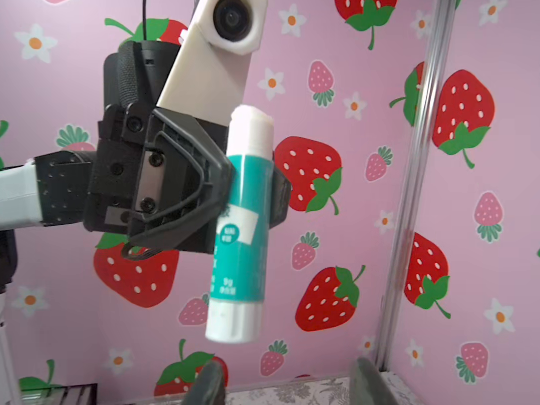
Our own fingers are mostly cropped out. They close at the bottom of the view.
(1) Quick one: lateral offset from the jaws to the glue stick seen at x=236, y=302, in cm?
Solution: Left: 2cm
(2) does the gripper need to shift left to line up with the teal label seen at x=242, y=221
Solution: Yes
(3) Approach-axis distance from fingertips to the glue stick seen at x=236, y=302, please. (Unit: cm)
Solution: ~4cm
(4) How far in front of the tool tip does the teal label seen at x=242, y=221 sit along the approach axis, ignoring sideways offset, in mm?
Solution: ~61mm
